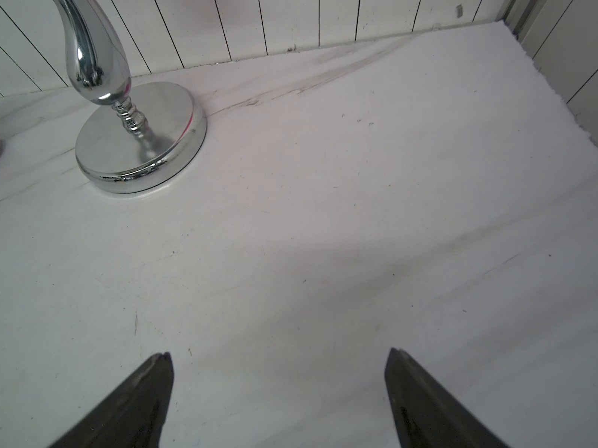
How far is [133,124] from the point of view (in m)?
0.26

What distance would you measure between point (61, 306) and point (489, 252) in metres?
0.35

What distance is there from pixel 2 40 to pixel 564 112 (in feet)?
2.21

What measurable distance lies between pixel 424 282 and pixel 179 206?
22.1 centimetres

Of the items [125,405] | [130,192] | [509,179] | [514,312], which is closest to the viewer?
[125,405]

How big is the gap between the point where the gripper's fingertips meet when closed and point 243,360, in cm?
9.3

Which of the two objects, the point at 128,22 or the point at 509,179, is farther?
the point at 128,22

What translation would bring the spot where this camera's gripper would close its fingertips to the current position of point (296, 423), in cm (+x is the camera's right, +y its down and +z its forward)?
(0.6, 6.4, 6.0)

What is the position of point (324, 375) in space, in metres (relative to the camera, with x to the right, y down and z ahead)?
(0.016, 0.092, 0.166)

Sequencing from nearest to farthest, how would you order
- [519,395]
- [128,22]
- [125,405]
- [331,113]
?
[125,405] < [519,395] < [331,113] < [128,22]

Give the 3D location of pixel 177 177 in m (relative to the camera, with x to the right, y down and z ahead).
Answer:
(-0.130, -0.047, 0.257)

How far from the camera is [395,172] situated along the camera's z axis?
0.24 meters

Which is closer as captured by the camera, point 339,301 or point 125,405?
point 125,405

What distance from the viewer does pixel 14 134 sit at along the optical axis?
0.32 meters

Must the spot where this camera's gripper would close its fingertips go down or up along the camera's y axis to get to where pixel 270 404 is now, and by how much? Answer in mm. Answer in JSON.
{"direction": "down", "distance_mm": 57}

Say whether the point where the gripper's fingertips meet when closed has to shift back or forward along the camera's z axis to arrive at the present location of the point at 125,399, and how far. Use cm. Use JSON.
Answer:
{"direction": "back", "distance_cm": 2.8}

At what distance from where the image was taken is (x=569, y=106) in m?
0.28

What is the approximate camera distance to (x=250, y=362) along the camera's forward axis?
0.17 meters

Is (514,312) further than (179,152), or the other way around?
(179,152)

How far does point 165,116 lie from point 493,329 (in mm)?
339

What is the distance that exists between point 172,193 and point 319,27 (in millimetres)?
276

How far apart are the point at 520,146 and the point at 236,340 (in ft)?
0.94

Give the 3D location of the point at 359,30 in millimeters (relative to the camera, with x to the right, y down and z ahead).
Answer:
(78, -238, 340)

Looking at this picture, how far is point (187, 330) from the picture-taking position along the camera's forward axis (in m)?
0.18

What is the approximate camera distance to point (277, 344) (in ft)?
0.58

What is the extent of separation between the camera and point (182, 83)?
1.105 ft

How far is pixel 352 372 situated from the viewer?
0.545 feet
